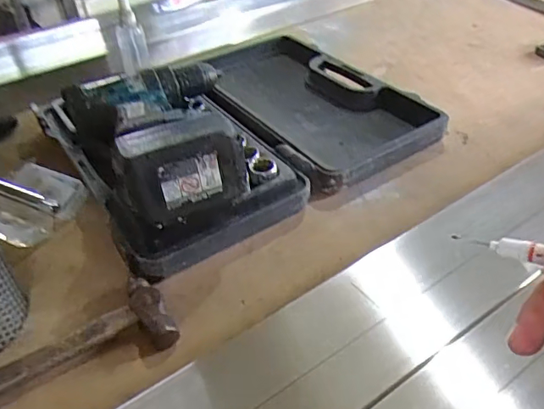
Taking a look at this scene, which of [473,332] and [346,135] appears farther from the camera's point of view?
[346,135]

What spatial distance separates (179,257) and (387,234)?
0.217 meters

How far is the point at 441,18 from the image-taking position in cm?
96.9

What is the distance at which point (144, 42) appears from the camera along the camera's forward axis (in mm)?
766

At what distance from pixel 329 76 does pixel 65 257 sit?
44.9cm

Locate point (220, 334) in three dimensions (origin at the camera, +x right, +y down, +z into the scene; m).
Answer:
(-0.044, 0.113, 0.435)

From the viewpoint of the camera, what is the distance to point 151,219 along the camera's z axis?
1.487ft

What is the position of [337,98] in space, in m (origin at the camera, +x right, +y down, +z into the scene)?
(0.093, -0.149, 0.707)

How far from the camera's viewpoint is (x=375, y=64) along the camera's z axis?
833mm

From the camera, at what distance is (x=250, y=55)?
806 millimetres

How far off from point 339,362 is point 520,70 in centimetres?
64.3

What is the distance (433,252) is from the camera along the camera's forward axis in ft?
1.413

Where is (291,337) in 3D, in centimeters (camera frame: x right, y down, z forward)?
(1.4, 9.8, 37.1)

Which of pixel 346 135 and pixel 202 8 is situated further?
pixel 202 8

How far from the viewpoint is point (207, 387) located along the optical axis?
342mm

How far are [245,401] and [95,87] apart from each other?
15.90 inches

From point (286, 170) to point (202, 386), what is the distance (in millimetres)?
262

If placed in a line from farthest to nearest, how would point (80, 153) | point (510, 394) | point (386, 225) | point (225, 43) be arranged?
point (225, 43)
point (80, 153)
point (386, 225)
point (510, 394)

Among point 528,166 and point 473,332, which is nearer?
point 473,332

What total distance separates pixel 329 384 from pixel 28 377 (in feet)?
0.784

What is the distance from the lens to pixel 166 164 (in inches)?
16.64

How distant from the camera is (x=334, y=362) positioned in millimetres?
356

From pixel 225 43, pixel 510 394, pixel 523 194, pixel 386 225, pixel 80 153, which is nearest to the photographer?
pixel 510 394
